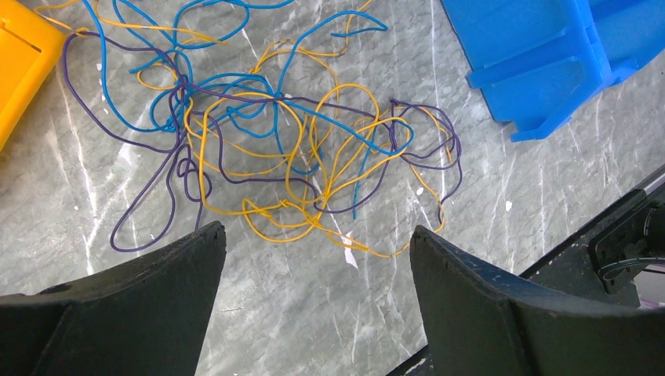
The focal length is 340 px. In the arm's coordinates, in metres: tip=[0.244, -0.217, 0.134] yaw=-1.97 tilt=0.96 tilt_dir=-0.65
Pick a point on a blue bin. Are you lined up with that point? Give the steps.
Blue bin: at (553, 50)
Going straight down, the gripper lands at: (270, 216)
Gap right in the picture ~ 0.180 m
Gap up in the picture ~ 0.121 m
Picture right, in the arm's axes = (cos(yaw), sin(yaw)) = (cos(-1.97), sin(-1.97)) = (-0.389, -0.921)
Picture up, in the arm's axes = (-sin(yaw), cos(yaw)) = (0.921, -0.389)
Move = gap right * picture right + gap up * picture up = 0.180 * (-0.389, -0.921) + 0.121 * (0.921, -0.389) = (0.041, -0.213) m
Target = tip + move = (0.244, -0.217) + (0.041, -0.213) = (0.285, -0.430) m
Distance to move = sqrt(0.041**2 + (-0.213)**2) = 0.217 m
Lined up (within 0.02 m)? 0.217 >= 0.02, so no
